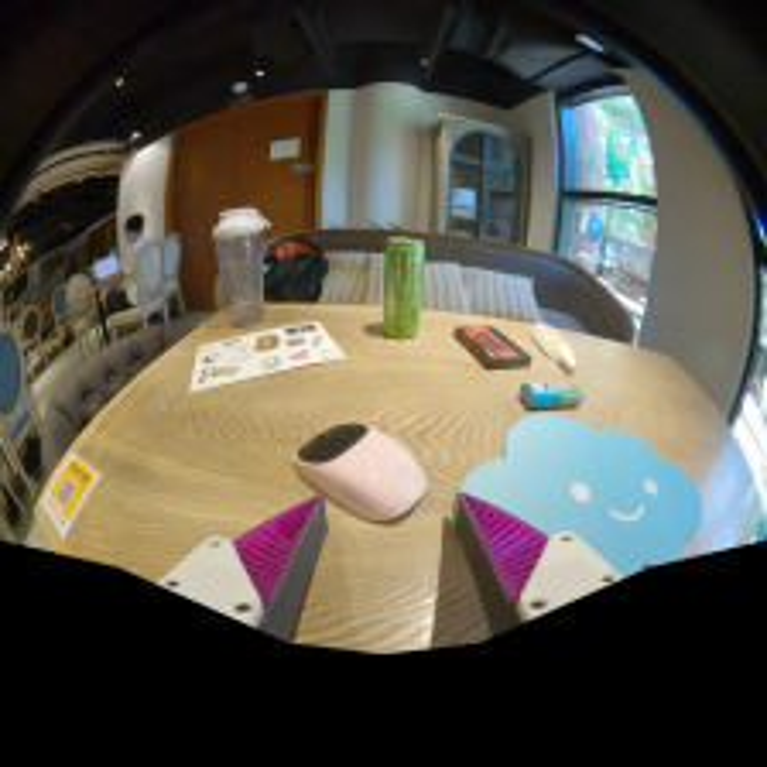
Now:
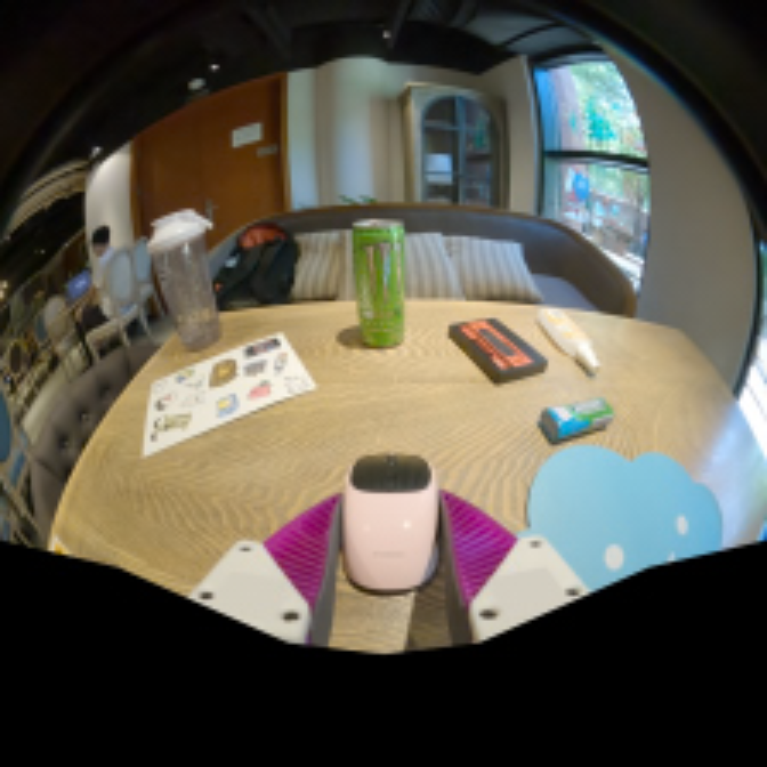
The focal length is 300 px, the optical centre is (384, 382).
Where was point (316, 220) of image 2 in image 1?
[345, 240]
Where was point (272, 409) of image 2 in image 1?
[310, 367]
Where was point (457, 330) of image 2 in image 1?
[460, 331]
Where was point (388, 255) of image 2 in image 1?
[411, 264]
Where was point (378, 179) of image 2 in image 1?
[405, 208]
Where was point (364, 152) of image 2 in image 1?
[395, 180]
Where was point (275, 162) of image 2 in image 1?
[310, 180]
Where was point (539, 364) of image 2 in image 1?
[524, 359]
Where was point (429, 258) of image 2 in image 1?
[446, 284]
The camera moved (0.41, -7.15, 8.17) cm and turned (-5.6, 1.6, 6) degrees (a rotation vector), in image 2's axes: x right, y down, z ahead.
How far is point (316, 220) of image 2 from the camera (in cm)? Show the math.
Match in image 1: (345, 240)
Lens distortion: too large to triangulate
Depth by eye ≈ 124.2 cm
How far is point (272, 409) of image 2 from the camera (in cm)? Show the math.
Match in image 1: (310, 367)
Lens distortion: small
Corrected for the turn = (310, 367) rotated by (5.6, -1.6, -6) degrees = (298, 346)
Parallax in y = 346 - 409 = -63 px
Pixels from centre = 346 - 382 = -36 px
Depth = (focal length · move down - pixels from centre · move ahead) / parallax = (300 · (-7.15) - (-36) · 8.17) / (-63) = (-2145 - (-294.12)) / (-63) = -1850.88 / (-63) = 29.4 cm
